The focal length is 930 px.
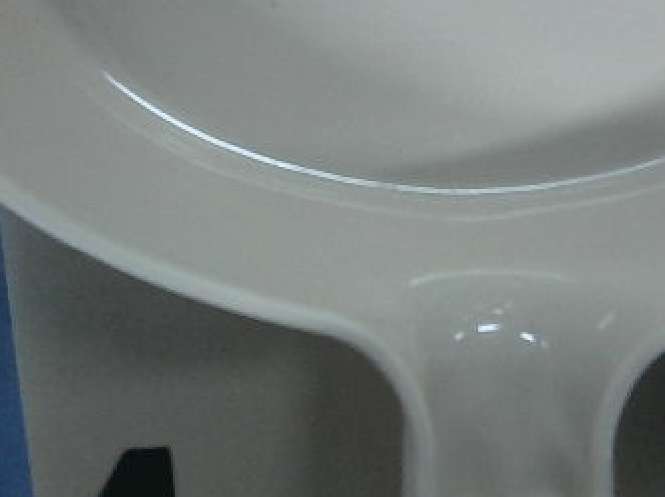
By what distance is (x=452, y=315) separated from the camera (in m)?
0.160

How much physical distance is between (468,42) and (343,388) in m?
0.078

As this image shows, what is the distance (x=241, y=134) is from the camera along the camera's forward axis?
18.9 centimetres

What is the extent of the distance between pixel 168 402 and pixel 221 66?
0.073 m

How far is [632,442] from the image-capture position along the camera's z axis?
204mm

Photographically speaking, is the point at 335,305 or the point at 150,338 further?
the point at 150,338

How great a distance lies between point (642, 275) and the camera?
16.4 cm

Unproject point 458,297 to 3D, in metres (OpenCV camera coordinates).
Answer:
(0.022, 0.009, 0.163)

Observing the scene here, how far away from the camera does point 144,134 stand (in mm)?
186

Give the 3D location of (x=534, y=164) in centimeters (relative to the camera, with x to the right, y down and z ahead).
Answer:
(4.2, -1.7, 19.0)

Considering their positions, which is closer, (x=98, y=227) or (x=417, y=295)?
(x=98, y=227)

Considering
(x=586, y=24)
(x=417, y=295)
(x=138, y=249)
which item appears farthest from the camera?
(x=586, y=24)

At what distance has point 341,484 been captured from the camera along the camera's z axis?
0.677ft

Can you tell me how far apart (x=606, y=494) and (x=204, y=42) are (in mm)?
113

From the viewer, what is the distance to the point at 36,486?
0.682ft

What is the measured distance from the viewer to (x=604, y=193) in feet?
0.613

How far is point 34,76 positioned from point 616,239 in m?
0.113

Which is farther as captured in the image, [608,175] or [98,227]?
[608,175]

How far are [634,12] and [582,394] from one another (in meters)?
0.080

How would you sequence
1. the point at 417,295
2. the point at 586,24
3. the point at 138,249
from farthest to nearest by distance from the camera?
the point at 586,24, the point at 417,295, the point at 138,249

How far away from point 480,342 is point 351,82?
6.2cm

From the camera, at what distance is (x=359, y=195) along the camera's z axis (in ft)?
0.619

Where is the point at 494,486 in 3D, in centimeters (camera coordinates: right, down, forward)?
(2.5, 3.7, 14.3)
